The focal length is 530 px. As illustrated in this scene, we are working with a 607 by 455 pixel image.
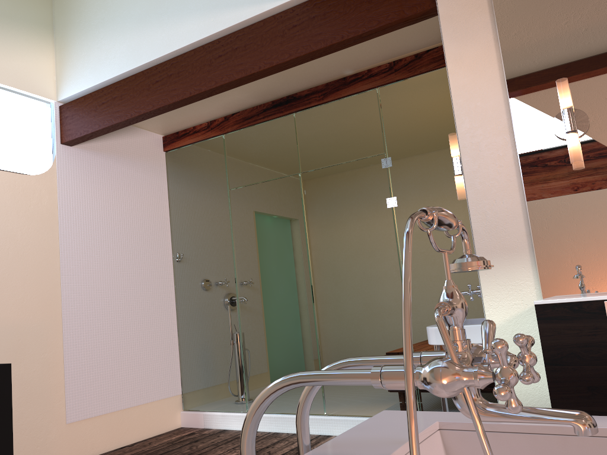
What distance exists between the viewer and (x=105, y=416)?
12.3ft

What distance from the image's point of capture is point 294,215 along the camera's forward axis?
392 centimetres

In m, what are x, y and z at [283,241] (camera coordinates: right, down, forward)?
(-0.15, -0.05, 3.96)

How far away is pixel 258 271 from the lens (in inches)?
160

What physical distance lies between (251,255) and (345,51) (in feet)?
5.40

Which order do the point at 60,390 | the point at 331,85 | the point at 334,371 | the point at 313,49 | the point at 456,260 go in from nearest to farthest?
the point at 334,371, the point at 456,260, the point at 313,49, the point at 60,390, the point at 331,85

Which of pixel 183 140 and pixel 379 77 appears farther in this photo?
pixel 183 140

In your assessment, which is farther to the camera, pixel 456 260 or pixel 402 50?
pixel 402 50

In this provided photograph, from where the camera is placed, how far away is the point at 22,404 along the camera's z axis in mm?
3266

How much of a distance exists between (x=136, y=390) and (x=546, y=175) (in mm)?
3266

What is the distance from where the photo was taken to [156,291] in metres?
4.32

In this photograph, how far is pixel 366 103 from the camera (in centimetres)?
371

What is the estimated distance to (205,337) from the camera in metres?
4.30

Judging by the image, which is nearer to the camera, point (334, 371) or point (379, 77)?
point (334, 371)

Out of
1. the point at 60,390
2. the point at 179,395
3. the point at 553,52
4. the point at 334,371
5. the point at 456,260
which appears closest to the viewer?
the point at 334,371

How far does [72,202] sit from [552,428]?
3.60 meters

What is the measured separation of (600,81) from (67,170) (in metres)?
3.35

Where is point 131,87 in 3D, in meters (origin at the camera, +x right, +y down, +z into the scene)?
(-1.13, -1.06, 3.44)

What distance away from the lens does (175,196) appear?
457cm

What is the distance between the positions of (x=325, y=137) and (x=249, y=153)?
686mm

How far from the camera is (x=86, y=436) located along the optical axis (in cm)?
362

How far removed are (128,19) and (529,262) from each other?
297 centimetres

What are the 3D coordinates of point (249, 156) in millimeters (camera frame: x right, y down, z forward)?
(-433, -733, 4191)
